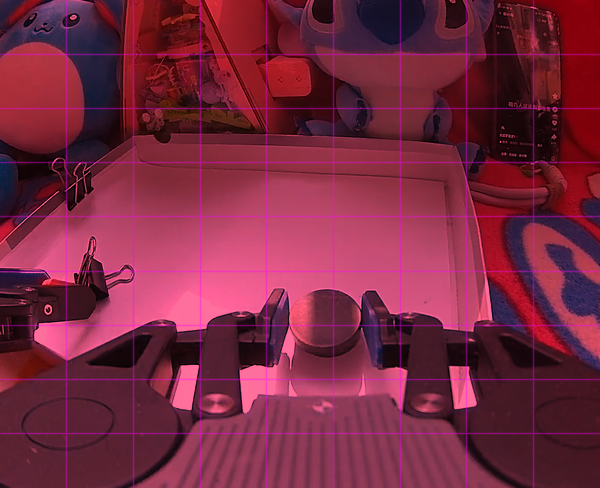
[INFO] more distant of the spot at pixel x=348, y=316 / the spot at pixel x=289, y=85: The spot at pixel x=289, y=85.
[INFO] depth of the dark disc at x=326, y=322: 6.6 inches.
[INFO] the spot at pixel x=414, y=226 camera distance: 9.0 inches.
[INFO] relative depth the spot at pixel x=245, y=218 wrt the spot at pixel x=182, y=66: -1.5 inches.
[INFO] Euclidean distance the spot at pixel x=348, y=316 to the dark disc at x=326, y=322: 0.4 inches.
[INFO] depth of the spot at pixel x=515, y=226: 8.7 inches.
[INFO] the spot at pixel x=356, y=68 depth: 9.6 inches.
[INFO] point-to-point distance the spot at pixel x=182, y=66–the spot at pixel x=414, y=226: 9.6 inches.
